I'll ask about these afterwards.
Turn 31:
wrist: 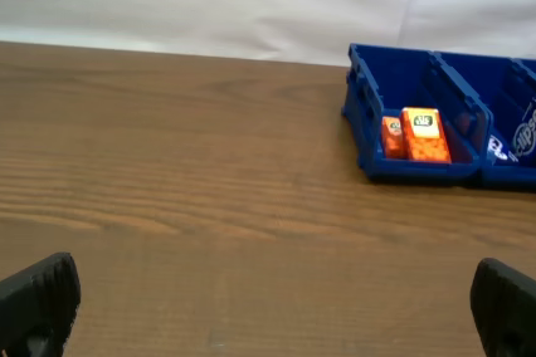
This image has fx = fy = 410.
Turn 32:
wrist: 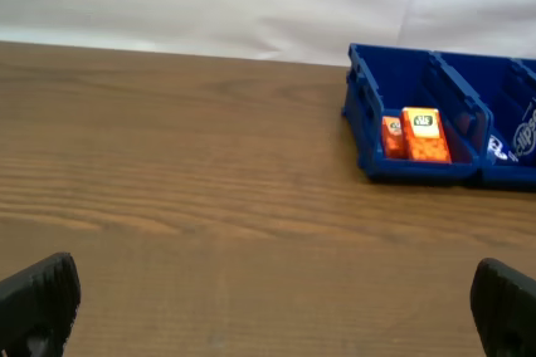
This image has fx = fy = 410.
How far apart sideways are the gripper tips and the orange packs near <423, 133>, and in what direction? right by 131 mm
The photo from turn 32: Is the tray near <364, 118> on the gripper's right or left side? right
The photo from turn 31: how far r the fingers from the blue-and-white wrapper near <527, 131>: 411 mm
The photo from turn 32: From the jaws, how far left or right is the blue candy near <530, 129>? right by 246 mm
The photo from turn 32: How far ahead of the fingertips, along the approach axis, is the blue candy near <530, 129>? 312 mm
